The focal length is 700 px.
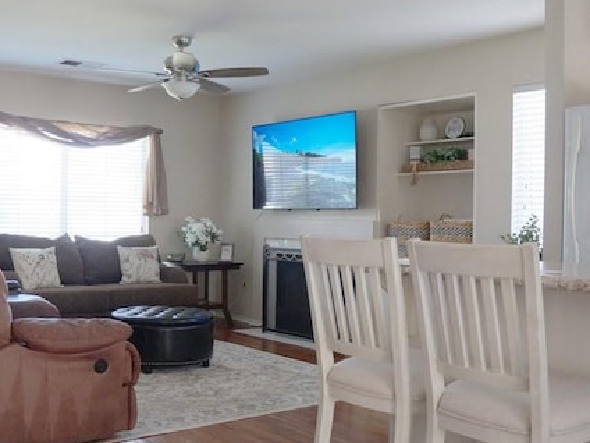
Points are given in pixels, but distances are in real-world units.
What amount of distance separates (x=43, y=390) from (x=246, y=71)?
2.90 m

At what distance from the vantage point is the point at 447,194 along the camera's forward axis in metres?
6.33

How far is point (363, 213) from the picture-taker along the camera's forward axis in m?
6.62

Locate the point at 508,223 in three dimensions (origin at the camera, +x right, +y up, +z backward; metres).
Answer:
(1.63, -0.02, -5.46)

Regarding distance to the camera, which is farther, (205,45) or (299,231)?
(299,231)

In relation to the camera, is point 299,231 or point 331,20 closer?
point 331,20

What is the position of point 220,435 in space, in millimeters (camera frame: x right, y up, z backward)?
(-403, -1157, -3708)

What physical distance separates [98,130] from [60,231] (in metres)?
1.16

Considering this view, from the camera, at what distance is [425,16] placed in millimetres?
4997

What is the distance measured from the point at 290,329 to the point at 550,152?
11.1ft

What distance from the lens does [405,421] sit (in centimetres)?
229

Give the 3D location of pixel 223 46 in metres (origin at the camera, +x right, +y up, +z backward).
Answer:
(-0.60, 1.45, -5.80)

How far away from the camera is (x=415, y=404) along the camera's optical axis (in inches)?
92.7

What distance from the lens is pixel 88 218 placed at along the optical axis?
24.2 ft

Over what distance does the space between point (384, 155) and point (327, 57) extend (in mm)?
1014

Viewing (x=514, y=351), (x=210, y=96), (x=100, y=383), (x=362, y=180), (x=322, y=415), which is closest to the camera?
(x=514, y=351)

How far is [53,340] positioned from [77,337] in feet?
0.37

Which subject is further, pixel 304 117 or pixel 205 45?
pixel 304 117

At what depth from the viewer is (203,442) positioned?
141 inches

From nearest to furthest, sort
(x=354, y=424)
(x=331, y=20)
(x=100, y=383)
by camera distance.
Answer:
(x=100, y=383) → (x=354, y=424) → (x=331, y=20)

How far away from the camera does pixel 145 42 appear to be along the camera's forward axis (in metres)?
5.64

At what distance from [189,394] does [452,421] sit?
2716mm

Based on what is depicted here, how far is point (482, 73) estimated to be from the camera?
570cm
